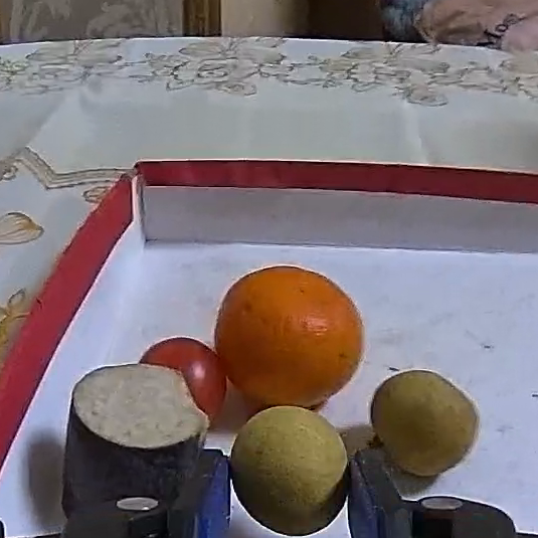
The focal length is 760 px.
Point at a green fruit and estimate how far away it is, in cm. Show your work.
Location: (425, 424)
Edges: (383, 382), (461, 460)
Size in the image = sqrt((461 - 383)**2 + (460 - 382)**2) = 110 px
Actual size ~ 3.0 cm
Depth = focal length * actual size / size in the image = 760 * 3.0 / 110 = 20.7 cm
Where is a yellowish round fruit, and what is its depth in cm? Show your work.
Location: (286, 456)
Edges: (288, 406), (288, 534)
Size in the image = 534 - 406 = 128 px
Actual size ~ 2.6 cm
Depth = focal length * actual size / size in the image = 760 * 2.6 / 128 = 15.4 cm
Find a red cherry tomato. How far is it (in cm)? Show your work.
Location: (185, 356)
Edges: (160, 342), (225, 397)
Size in the image = sqrt((225 - 160)**2 + (397 - 342)**2) = 85 px
Actual size ~ 2.4 cm
Depth = focal length * actual size / size in the image = 760 * 2.4 / 85 = 21.5 cm
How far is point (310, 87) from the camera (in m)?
0.47
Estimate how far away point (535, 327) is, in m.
0.26
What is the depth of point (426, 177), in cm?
28.9
